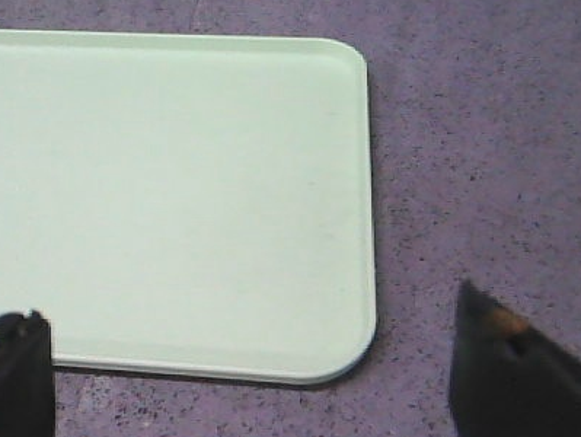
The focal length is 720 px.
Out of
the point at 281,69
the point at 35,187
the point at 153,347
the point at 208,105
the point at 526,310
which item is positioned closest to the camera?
the point at 153,347

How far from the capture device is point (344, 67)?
481 mm

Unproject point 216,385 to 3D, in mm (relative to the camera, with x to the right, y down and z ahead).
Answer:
(-33, 72, 319)

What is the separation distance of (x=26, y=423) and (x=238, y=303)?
243mm

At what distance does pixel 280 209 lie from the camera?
1.278 ft

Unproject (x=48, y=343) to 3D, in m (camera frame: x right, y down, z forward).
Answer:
(-0.039, 0.020, 0.115)

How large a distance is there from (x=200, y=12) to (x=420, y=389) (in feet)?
1.116

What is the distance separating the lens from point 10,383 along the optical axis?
0.321ft

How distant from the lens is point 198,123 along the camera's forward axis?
1.437 feet

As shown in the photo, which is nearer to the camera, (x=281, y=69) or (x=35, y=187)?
(x=35, y=187)

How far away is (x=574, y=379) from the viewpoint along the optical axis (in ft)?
0.296

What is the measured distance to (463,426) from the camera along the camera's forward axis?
4.58 inches

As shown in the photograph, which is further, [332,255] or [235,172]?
[235,172]

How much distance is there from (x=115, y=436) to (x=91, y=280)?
8.3 centimetres

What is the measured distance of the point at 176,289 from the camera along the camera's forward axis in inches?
13.82

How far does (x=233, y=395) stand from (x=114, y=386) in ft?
0.172

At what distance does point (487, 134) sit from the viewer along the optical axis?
0.440 metres

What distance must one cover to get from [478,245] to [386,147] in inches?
3.34

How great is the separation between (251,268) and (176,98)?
148mm

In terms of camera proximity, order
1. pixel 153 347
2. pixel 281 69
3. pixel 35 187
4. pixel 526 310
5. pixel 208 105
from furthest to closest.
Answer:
pixel 281 69 → pixel 208 105 → pixel 35 187 → pixel 526 310 → pixel 153 347

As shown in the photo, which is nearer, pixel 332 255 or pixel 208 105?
pixel 332 255

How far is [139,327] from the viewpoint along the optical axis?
0.336 m

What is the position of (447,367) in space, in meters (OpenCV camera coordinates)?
(0.068, 0.065, 0.328)
